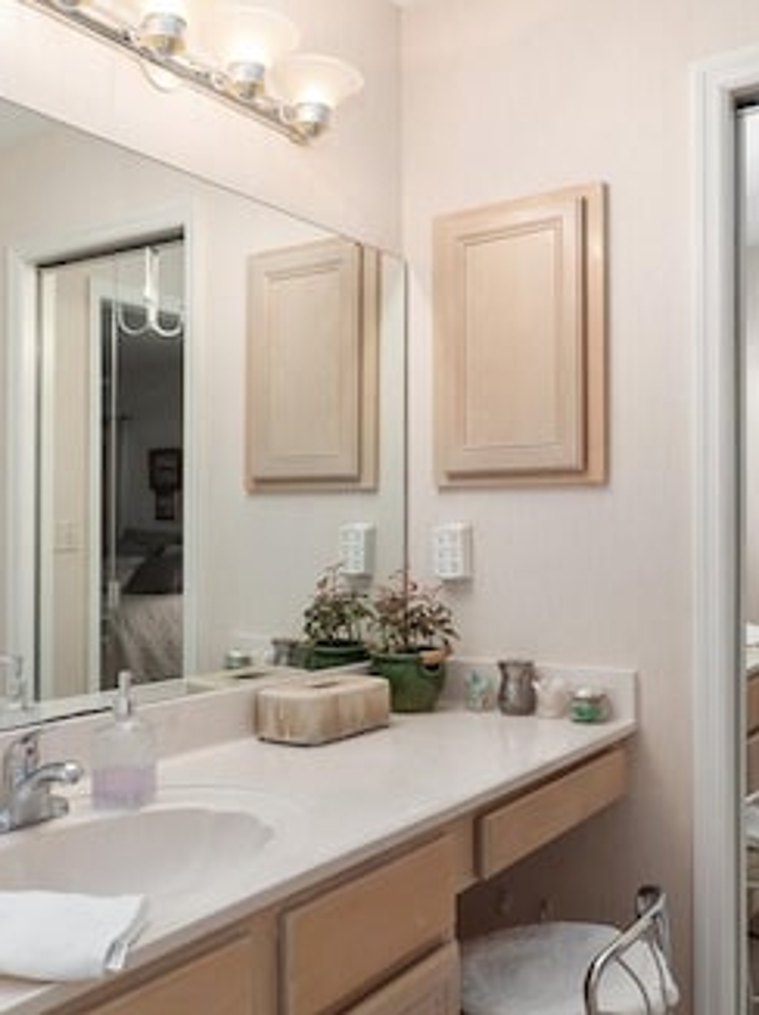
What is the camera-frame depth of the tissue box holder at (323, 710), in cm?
194.9
